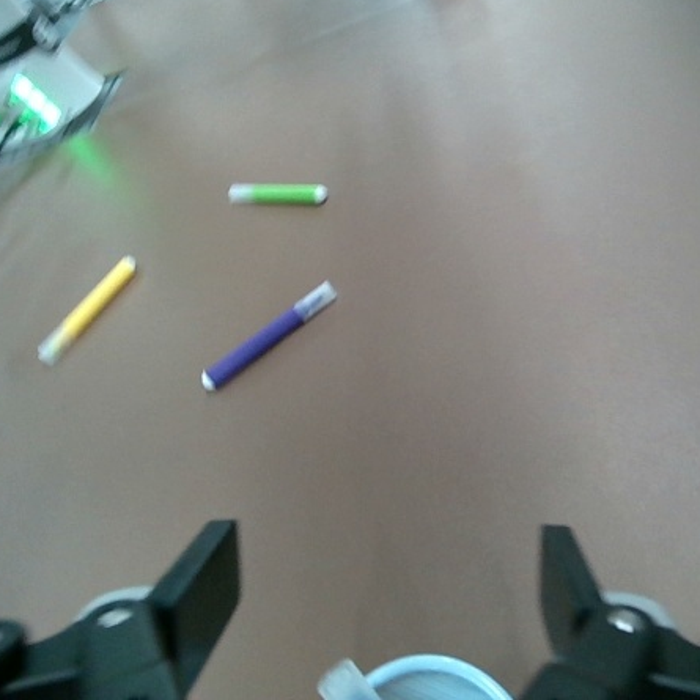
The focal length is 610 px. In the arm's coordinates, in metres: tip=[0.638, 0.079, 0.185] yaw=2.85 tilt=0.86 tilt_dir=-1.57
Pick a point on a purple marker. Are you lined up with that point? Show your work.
Purple marker: at (307, 307)
Where the gripper would land if it went straight down: (534, 673)
Gap right in the image: about -0.161 m
Gap up in the image: about 0.286 m
Image right, in the arm's axes = (cos(yaw), sin(yaw)) = (cos(2.85), sin(2.85)) = (-0.958, 0.287)
Image up, in the arm's axes = (-sin(yaw), cos(yaw)) = (-0.287, -0.958)
Move = gap right * image right + gap up * image up = -0.161 * (-0.958, 0.287) + 0.286 * (-0.287, -0.958) = (0.072, -0.320) m
Target = tip + move = (0.638, 0.079) + (0.072, -0.320) = (0.710, -0.241) m
Length of the move = sqrt(0.072^2 + (-0.320)^2) = 0.328 m
Lined up (within 0.02 m)? 0.328 >= 0.02, so no
